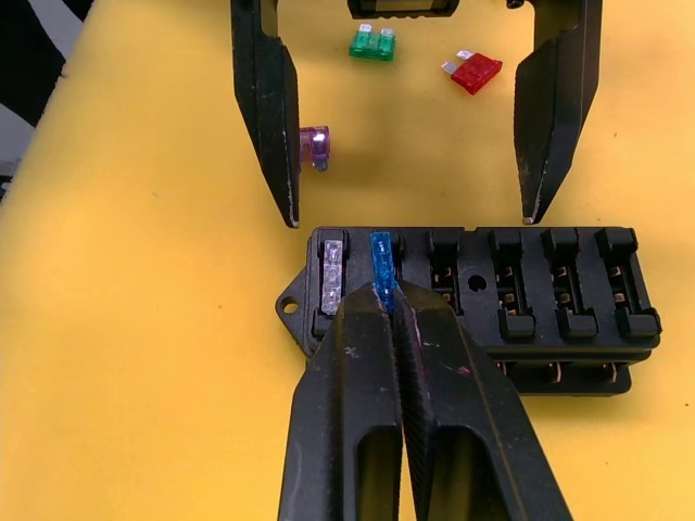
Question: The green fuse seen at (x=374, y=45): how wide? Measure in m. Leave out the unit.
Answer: 0.017

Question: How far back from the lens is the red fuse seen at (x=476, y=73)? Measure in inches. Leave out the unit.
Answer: 6.6

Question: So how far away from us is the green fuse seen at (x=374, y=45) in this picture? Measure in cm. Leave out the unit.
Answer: 17.4

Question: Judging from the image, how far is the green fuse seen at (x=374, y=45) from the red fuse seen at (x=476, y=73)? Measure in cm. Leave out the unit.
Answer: 4.3

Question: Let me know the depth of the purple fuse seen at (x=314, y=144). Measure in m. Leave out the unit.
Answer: 0.152

